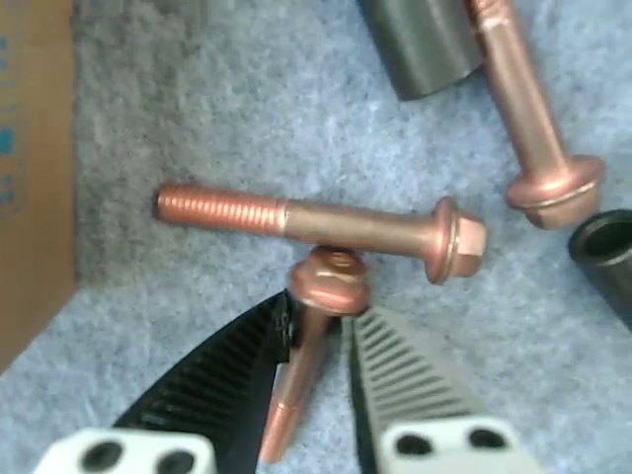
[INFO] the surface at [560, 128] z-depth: 10.2 cm
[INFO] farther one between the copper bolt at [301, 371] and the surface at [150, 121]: The copper bolt at [301, 371]
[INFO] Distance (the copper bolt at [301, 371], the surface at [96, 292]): 6.0 cm
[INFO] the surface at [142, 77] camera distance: 9.9 cm
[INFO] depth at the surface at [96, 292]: 12.1 cm
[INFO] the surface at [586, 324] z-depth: 12.2 cm
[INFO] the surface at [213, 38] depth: 9.6 cm
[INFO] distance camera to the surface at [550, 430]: 13.7 cm
